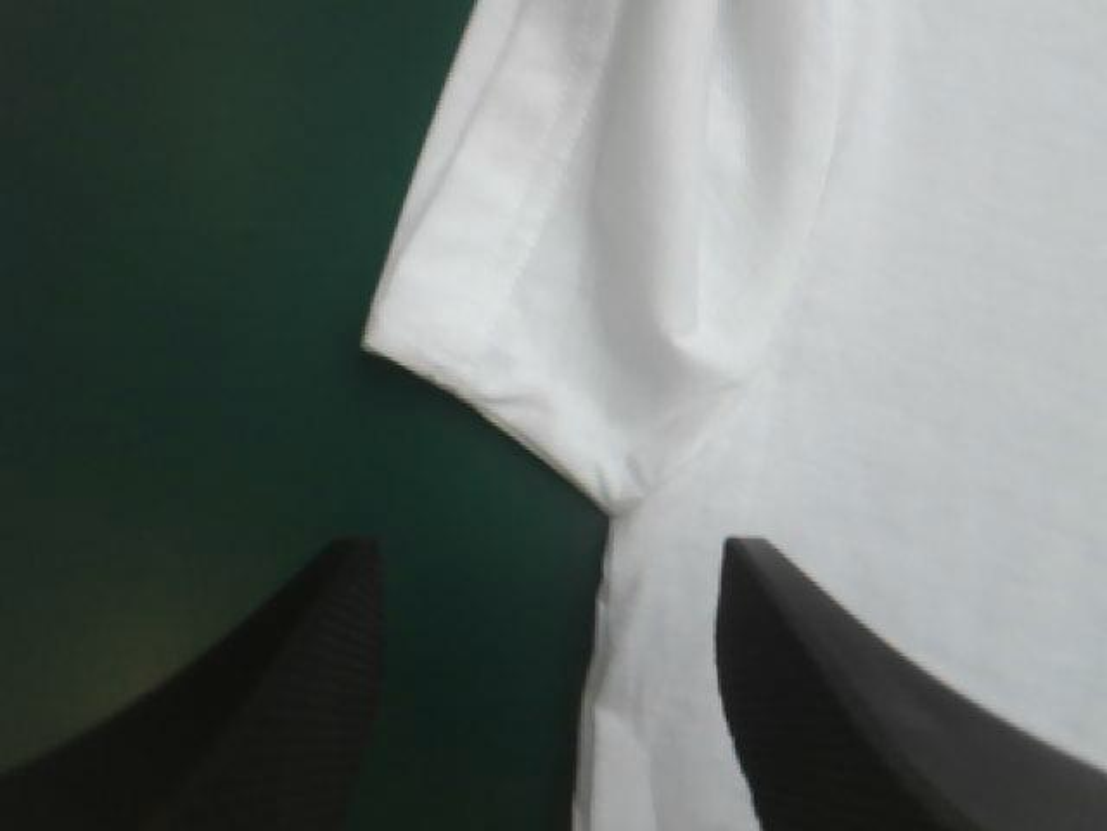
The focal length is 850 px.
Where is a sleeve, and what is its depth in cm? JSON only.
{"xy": [590, 269], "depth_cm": 17.6}
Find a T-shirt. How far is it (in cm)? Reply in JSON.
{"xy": [758, 258], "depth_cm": 17.5}
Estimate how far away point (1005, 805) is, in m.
0.060
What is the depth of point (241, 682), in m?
0.080
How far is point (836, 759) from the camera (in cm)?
7.7
